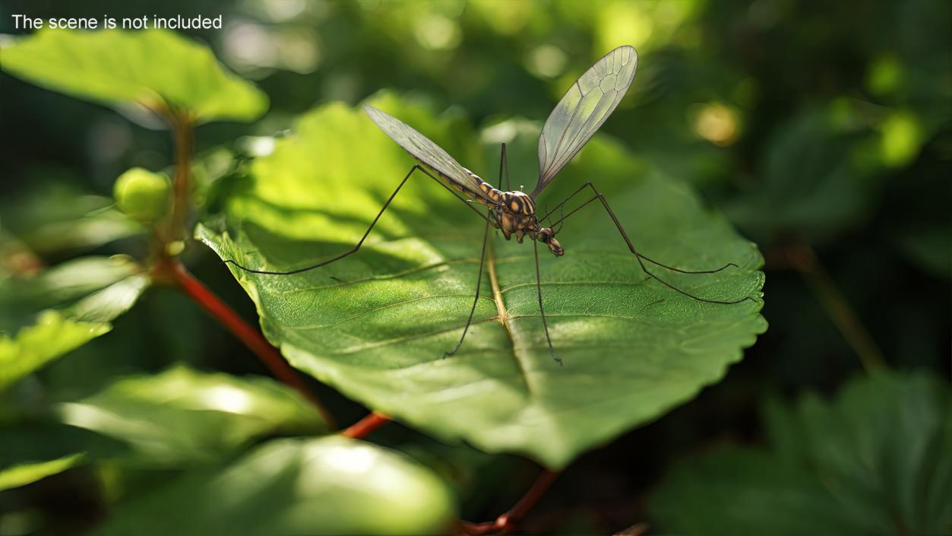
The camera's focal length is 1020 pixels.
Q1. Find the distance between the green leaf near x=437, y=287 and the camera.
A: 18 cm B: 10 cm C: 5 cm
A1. B

